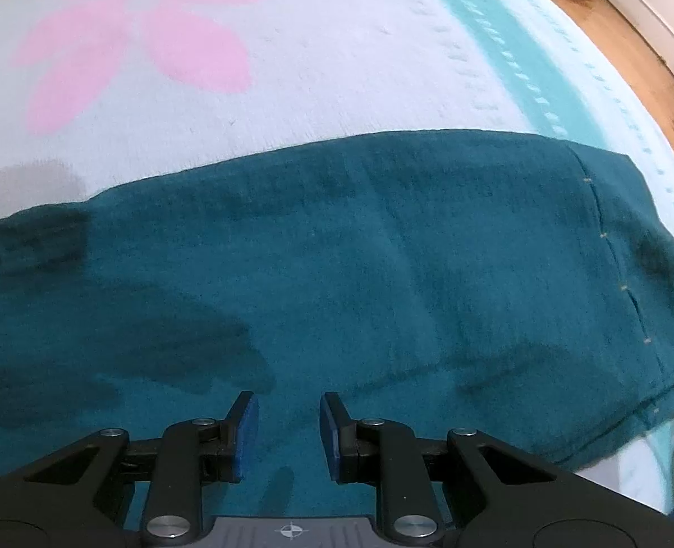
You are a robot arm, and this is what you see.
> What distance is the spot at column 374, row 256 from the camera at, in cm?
roughly 20.6 centimeters
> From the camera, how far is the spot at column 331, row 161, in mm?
roughly 221 millimeters
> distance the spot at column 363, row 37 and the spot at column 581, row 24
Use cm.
roughly 161.3 centimeters
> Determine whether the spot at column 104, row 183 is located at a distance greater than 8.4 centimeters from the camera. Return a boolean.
true
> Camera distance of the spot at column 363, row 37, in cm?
roughly 29.1 centimeters
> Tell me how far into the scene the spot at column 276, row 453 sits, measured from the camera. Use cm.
roughly 16.2 centimeters
